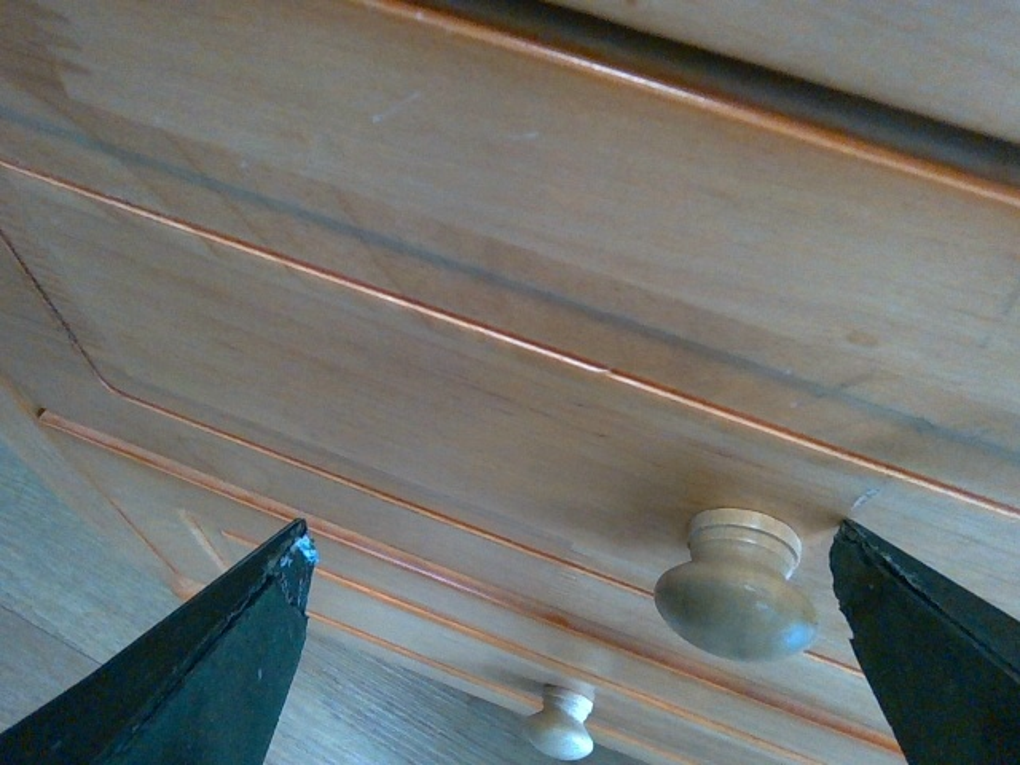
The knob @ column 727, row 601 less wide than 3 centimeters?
Yep
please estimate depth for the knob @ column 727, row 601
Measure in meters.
0.093 meters from the camera.
